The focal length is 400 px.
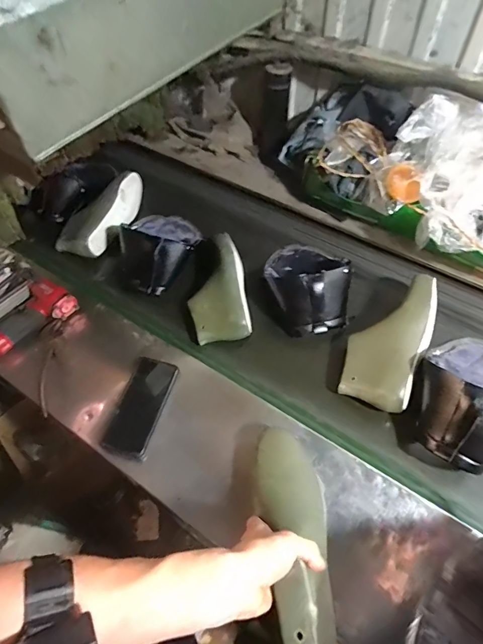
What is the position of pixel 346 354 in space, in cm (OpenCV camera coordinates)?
(19.3, 6.0, 72.5)

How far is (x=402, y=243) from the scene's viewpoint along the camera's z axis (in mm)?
922

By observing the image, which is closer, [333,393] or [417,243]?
[333,393]

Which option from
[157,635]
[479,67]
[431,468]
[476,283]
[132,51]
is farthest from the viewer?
[476,283]

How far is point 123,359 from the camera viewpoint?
29.77 inches

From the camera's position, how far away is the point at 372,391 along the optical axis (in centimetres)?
68.3

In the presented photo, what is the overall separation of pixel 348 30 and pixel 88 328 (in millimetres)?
847

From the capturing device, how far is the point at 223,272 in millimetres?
799

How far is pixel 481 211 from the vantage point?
2.503 feet

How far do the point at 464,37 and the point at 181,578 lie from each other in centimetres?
96.6

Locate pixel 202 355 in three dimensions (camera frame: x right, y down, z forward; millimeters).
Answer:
(-78, 67, 789)

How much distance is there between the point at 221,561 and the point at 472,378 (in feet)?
1.903

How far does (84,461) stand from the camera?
56.36 inches

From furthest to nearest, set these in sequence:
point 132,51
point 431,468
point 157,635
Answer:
point 431,468 → point 132,51 → point 157,635

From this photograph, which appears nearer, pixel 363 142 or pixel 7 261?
pixel 363 142

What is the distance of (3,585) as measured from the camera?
30.6 centimetres

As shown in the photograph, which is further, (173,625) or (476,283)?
(476,283)

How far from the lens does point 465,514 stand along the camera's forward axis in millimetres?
615

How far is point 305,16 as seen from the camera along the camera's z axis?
2.865 feet

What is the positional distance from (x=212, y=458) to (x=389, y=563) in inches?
13.38

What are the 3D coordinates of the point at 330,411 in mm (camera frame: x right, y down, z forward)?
(163, 164, 720)

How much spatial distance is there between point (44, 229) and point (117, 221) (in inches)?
13.10

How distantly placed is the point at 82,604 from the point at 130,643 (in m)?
0.062
